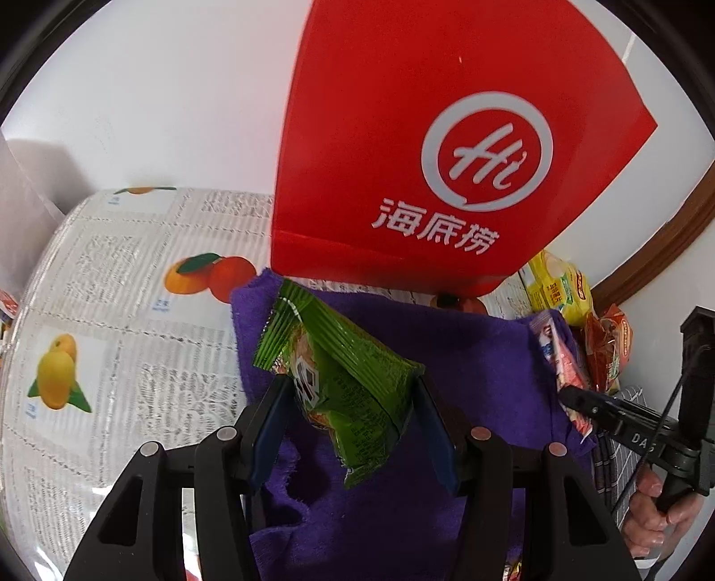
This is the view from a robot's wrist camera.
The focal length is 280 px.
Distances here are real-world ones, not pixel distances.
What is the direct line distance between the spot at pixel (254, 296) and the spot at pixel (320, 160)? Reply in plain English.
~9.4 cm
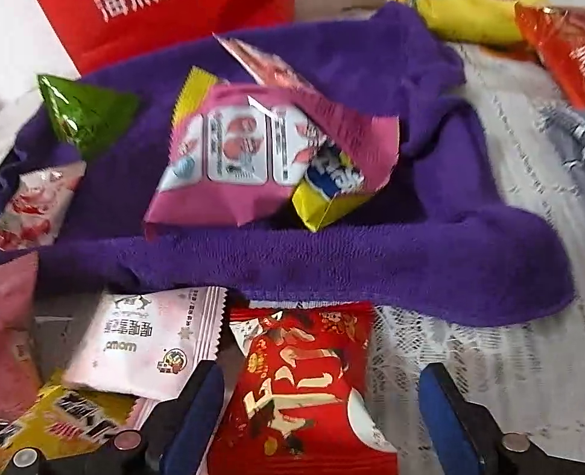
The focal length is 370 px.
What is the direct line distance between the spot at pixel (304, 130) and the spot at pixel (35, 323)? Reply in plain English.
~17.9 cm
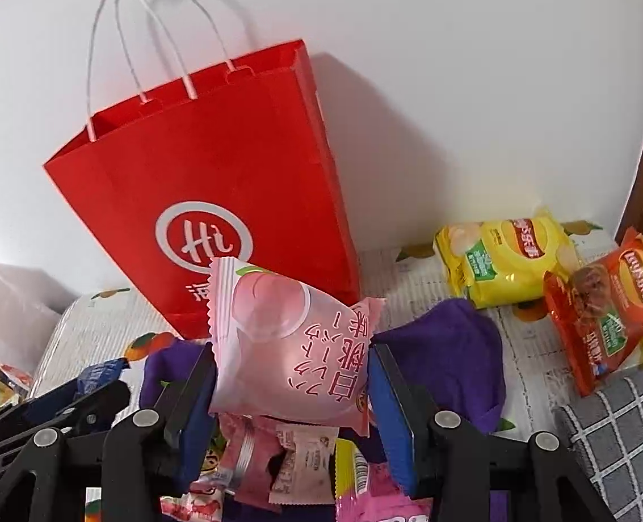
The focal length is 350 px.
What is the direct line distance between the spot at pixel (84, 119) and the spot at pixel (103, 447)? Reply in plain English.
~38.1 cm
